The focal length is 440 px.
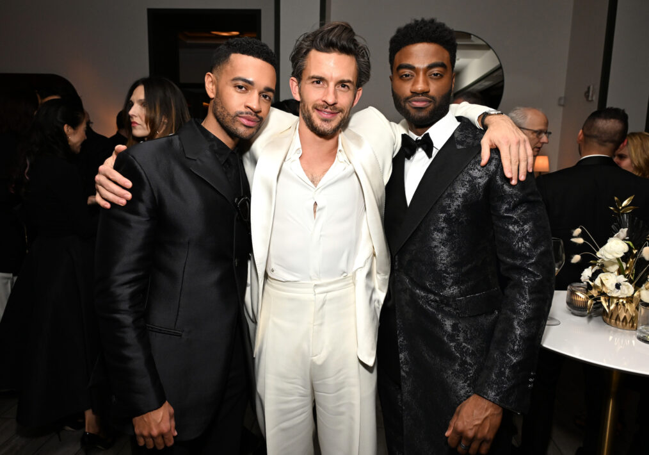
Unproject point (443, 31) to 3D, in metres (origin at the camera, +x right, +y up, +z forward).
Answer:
(0.42, 0.68, 1.52)

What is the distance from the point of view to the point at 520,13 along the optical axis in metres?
4.84

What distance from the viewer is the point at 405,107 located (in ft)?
5.12

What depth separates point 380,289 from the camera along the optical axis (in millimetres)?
1666

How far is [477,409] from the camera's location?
4.43ft

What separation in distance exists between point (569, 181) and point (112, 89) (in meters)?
5.42

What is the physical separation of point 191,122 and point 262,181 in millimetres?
320

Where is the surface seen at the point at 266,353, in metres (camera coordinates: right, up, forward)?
(-0.22, -0.48, 1.66)

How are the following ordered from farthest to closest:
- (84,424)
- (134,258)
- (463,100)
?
(463,100) → (84,424) → (134,258)

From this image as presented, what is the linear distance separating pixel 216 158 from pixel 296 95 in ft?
1.42

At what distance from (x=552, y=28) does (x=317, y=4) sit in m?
2.80

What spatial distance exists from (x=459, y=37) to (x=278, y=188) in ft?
13.5

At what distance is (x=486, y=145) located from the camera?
1369 millimetres

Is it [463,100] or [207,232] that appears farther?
[463,100]

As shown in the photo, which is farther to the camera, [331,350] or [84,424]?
[84,424]

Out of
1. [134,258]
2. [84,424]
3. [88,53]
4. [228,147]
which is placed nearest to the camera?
[134,258]

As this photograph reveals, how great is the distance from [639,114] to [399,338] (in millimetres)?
3968

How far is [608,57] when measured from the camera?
4145 mm

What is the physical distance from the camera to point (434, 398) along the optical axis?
1492 millimetres

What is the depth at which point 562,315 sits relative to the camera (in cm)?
206

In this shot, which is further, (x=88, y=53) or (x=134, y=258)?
(x=88, y=53)

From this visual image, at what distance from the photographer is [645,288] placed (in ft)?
6.17

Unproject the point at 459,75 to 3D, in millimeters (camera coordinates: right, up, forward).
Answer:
(1545, 1735, 5012)
